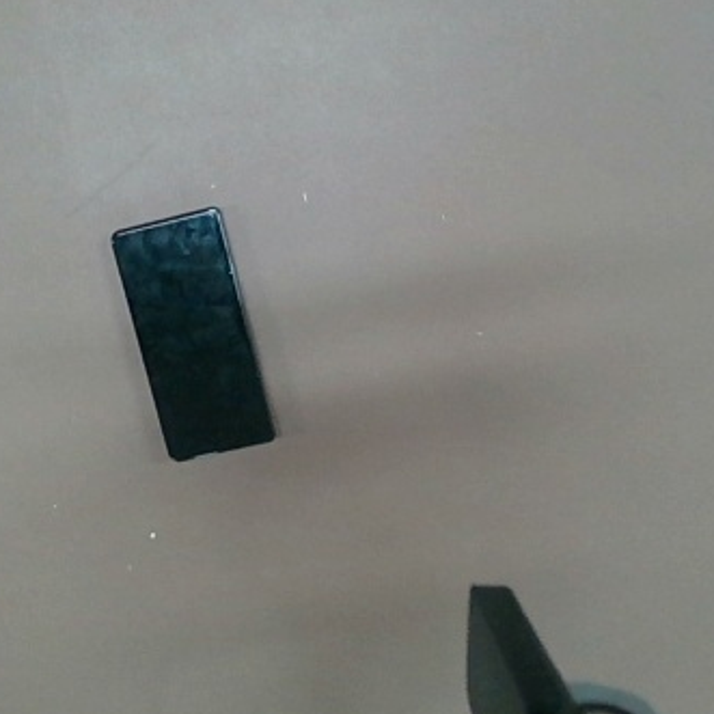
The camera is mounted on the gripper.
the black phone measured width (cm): 7
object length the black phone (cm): 16
